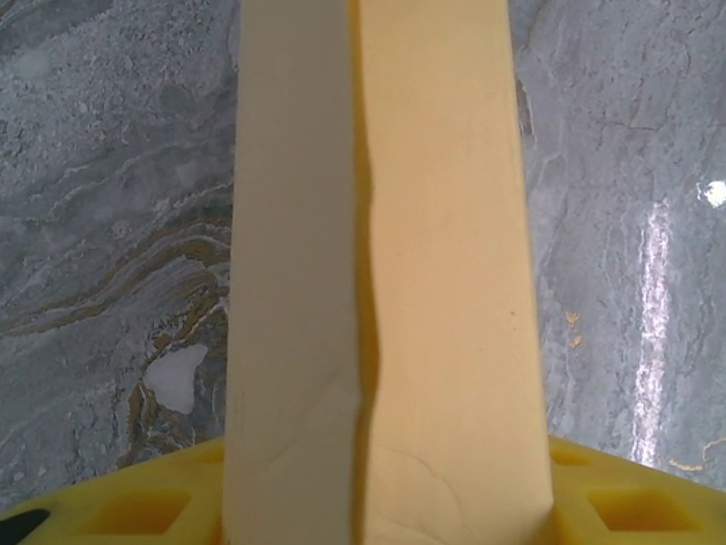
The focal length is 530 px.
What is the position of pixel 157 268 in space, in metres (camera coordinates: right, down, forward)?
(-0.068, -0.001, 0.177)

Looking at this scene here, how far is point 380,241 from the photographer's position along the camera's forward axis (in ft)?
0.207

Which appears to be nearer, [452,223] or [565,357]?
[452,223]

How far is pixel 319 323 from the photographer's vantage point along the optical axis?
0.205ft

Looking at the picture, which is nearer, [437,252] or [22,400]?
[437,252]

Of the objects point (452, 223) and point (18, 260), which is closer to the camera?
point (452, 223)

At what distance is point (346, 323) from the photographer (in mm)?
61

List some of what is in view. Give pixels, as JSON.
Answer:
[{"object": "paper box", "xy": [388, 207]}]

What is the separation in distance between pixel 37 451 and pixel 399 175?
0.514 ft

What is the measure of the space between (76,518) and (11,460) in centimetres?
12.7

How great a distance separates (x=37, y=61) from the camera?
19.5 cm

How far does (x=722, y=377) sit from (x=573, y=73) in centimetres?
11.5

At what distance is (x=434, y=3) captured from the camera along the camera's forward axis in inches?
3.14

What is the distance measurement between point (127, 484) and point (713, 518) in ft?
0.242

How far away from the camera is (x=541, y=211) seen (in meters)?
0.177

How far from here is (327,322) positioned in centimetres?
6.2

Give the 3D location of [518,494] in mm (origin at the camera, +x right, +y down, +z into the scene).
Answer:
(18, 26, 62)

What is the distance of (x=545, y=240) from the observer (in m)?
0.175
